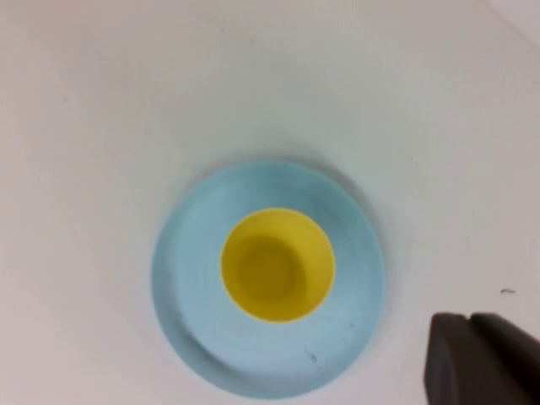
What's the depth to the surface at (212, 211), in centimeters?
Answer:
Around 39.9 cm
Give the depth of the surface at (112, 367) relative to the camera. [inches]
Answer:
Around 15.1 in
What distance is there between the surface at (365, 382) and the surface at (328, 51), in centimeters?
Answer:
Around 27.2 cm
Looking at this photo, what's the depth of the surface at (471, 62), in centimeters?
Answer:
Around 45.6 cm
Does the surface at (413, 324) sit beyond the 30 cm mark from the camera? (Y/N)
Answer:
Y
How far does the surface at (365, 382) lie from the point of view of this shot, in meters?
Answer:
Around 0.395 m
